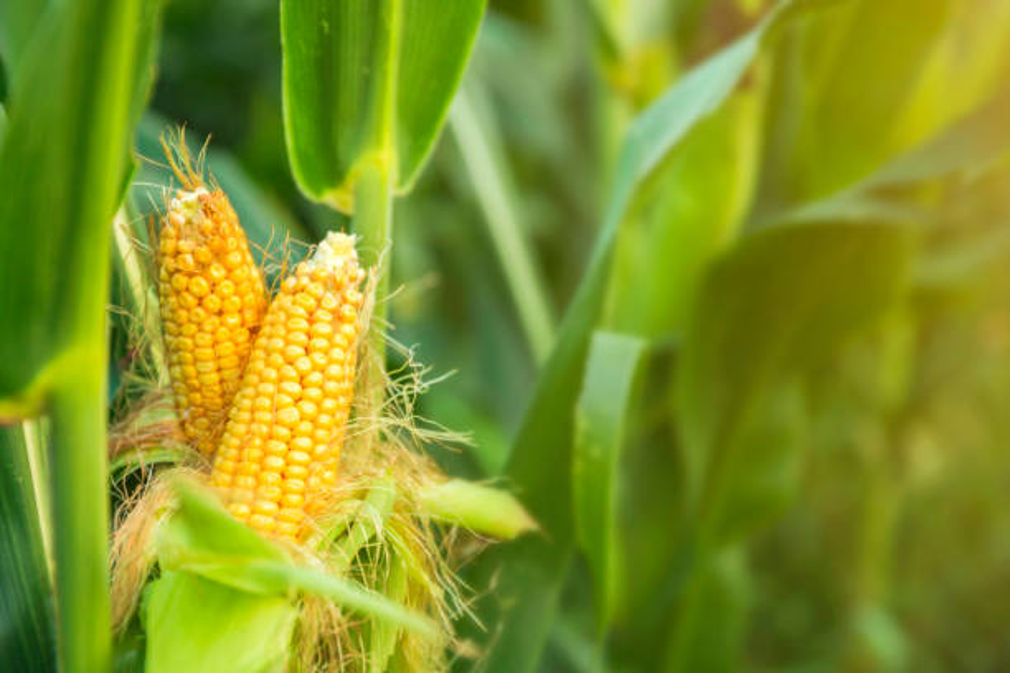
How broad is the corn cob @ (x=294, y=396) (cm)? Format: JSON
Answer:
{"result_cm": 5.0}
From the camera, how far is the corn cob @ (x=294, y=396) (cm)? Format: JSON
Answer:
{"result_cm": 57.4}
